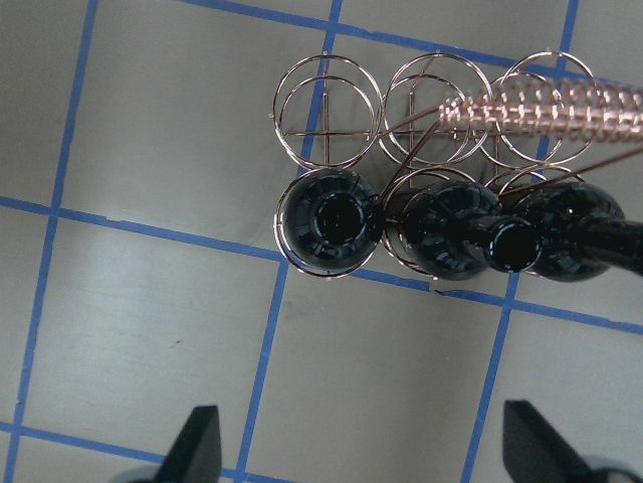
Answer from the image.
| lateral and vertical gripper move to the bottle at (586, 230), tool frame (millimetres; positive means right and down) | (149, -53) |
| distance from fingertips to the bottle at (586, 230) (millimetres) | 206 |
